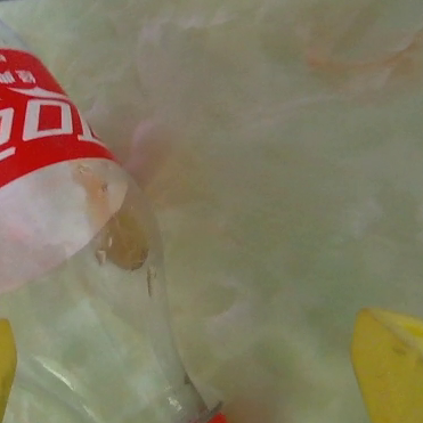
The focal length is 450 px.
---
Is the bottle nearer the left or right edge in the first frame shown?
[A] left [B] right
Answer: A
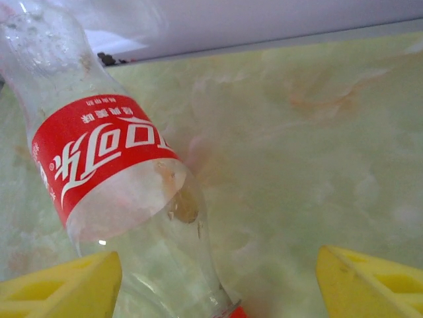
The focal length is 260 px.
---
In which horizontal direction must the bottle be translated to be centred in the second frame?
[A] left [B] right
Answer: B
